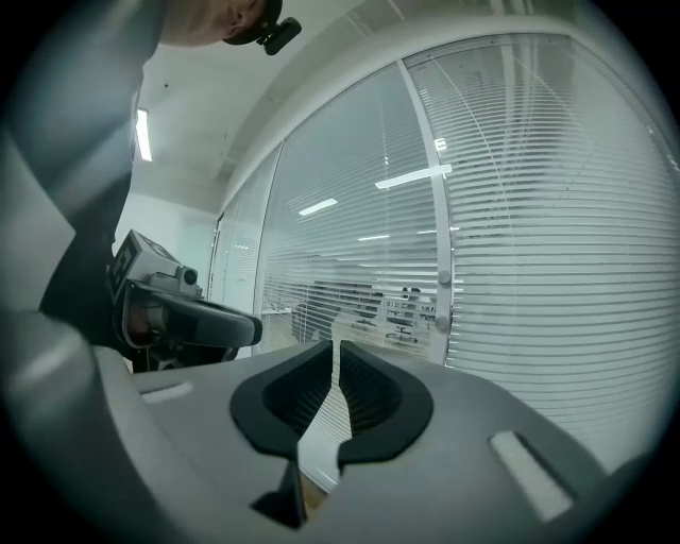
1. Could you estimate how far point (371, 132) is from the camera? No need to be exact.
roughly 21 in
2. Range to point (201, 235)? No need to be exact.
roughly 106 in
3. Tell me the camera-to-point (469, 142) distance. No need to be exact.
roughly 12 in
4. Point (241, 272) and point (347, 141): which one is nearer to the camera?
point (347, 141)
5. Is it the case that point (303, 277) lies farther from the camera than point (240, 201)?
no
